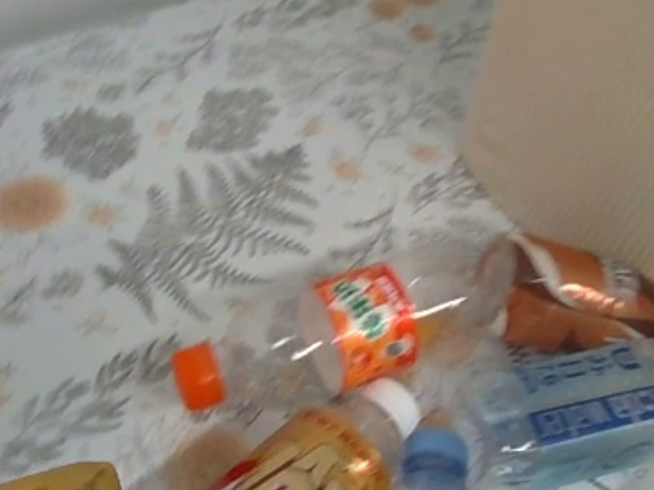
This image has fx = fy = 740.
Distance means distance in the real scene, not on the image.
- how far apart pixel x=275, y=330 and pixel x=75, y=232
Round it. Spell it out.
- Thirteen centimetres.
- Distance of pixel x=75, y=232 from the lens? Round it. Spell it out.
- Forty-three centimetres.
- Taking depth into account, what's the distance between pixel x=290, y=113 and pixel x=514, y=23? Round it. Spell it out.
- Seventeen centimetres.
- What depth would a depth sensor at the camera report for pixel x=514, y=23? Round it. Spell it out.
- Forty centimetres.
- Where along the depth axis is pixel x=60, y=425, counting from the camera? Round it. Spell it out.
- Thirty-seven centimetres.
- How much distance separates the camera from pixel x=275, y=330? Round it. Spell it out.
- Forty centimetres.
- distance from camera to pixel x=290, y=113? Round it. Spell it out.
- Fifty-one centimetres.
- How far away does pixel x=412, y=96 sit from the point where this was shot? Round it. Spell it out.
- Fifty-four centimetres.
